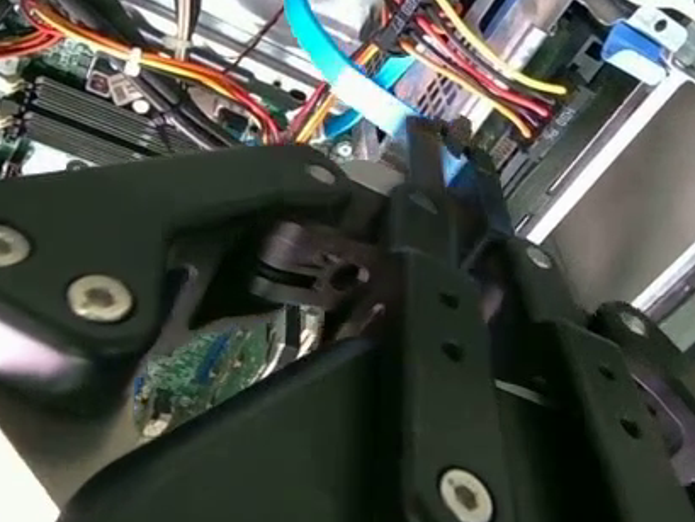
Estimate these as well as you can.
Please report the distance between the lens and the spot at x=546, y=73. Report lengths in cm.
17.9 centimeters
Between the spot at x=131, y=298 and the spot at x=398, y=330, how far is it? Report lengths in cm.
3.2 centimeters
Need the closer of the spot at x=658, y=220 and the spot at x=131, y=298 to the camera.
the spot at x=131, y=298
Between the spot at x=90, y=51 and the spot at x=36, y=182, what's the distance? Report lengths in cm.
25.3 centimeters
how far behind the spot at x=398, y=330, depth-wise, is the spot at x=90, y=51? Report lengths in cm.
22.0 centimeters
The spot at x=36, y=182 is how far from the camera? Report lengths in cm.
8.1 centimeters
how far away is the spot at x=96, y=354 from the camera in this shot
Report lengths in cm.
6.7 centimeters
